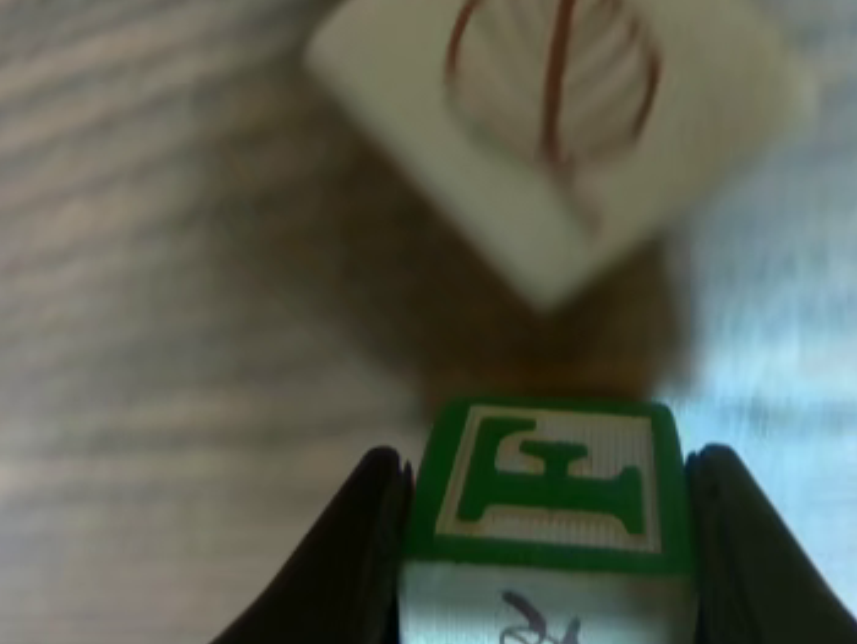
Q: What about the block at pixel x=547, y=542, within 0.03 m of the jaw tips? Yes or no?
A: yes
